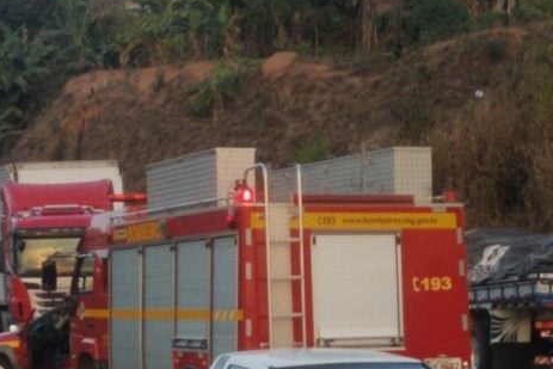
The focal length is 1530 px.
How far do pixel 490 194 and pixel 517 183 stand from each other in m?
0.72

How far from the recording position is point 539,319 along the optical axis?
22.4 m

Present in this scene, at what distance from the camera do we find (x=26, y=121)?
60.0 meters

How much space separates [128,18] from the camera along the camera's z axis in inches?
2416

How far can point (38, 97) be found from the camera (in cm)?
5991

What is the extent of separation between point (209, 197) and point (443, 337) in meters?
2.88

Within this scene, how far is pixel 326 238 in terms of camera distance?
1445cm

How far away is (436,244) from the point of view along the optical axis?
14947 mm

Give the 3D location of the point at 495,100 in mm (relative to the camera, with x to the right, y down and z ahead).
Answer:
(5371, -2055, 37631)

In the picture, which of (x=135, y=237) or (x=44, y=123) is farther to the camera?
(x=44, y=123)

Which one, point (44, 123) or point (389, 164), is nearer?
point (389, 164)

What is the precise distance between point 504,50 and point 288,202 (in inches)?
1259

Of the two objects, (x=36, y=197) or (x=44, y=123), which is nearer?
(x=36, y=197)

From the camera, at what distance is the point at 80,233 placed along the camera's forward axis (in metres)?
29.1

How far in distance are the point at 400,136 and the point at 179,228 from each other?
86.2ft

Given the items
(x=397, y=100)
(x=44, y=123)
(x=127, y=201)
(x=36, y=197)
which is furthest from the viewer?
(x=44, y=123)

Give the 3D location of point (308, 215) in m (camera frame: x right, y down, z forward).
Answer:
(0.30, 0.29, 14.35)

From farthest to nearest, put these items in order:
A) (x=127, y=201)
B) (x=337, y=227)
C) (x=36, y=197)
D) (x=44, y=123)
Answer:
(x=44, y=123) > (x=36, y=197) > (x=127, y=201) > (x=337, y=227)

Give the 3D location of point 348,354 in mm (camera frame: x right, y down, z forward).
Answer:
(458, 1083, 9788)

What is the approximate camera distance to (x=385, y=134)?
4383 centimetres

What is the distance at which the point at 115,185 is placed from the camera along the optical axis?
104 feet

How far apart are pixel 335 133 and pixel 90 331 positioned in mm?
29117

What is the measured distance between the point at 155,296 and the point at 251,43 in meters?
38.1
